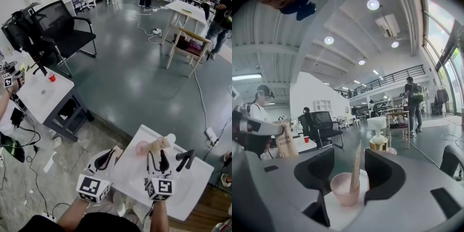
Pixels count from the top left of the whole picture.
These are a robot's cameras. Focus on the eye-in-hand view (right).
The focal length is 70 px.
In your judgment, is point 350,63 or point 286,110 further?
point 350,63

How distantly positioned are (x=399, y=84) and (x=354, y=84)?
5.081m

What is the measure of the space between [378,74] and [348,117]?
5.100m

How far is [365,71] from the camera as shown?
581.9 cm

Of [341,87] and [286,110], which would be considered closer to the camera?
[286,110]

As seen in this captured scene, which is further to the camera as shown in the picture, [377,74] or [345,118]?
[377,74]

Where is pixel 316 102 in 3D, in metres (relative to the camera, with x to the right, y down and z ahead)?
(-1.664, -0.687, 3.476)

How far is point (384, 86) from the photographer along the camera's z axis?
15.196 ft

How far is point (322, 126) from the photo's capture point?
5.528 ft

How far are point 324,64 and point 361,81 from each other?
13.976 ft

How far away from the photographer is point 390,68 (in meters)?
4.260

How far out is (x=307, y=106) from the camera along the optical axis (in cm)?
305.7

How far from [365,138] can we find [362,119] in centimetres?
472.1

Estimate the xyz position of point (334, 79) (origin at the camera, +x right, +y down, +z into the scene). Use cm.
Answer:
(-175.2, -450.3, 792.7)

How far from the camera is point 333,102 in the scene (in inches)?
170.89

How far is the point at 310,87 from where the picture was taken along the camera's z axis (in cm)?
334.3

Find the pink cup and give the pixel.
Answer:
(344, 187)

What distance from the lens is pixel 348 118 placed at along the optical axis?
4.692 meters
